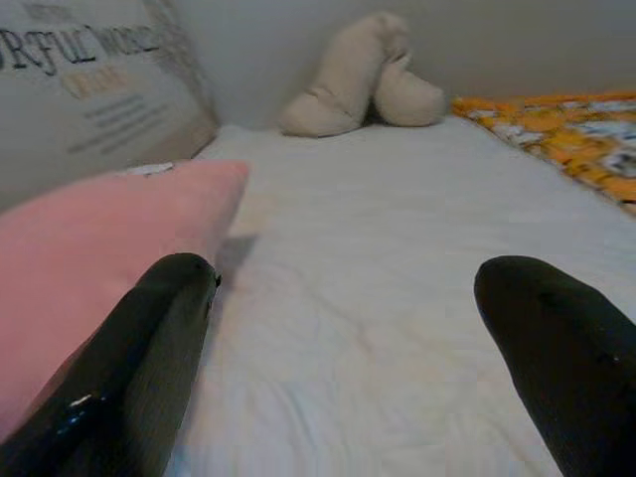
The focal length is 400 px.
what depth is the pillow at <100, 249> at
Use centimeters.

30 centimetres.

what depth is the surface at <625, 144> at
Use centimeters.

83 centimetres.

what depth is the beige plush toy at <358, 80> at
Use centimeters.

111 centimetres.

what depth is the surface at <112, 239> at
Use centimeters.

32 centimetres.

